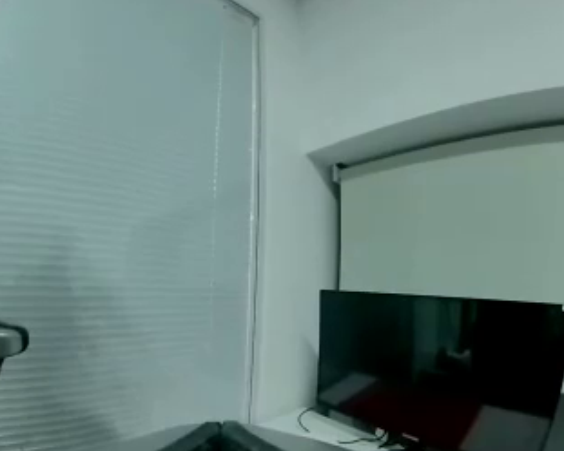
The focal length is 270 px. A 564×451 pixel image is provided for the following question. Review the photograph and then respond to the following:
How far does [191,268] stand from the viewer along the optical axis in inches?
28.29

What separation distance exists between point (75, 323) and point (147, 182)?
1.299 ft

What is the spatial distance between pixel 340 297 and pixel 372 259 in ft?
1.200

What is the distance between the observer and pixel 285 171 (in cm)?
107.1

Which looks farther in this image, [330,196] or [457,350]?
[330,196]

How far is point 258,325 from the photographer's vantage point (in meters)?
0.853

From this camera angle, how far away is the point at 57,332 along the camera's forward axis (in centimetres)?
43.1

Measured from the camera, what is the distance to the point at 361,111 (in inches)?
40.81

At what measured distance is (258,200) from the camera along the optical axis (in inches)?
37.44

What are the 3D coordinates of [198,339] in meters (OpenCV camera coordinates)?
(-0.229, 0.316, 0.693)

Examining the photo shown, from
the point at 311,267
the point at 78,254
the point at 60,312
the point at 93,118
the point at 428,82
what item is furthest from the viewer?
the point at 311,267

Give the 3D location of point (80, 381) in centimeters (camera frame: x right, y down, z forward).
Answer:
(-44.6, 33.2, 43.9)

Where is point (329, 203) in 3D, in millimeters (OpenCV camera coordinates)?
(210, -99, 1269)

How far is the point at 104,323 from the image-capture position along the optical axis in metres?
0.514

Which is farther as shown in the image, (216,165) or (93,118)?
(216,165)

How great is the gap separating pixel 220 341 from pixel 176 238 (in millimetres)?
334

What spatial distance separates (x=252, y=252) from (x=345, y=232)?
1.473 ft

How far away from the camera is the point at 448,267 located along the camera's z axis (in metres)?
0.868

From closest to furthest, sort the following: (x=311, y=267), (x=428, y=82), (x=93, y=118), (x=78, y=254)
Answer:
(x=78, y=254)
(x=93, y=118)
(x=428, y=82)
(x=311, y=267)

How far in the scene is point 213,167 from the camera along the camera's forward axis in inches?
33.02

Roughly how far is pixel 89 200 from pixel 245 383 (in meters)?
0.716

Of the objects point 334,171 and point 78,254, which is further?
point 334,171

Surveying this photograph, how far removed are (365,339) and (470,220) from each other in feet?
1.749
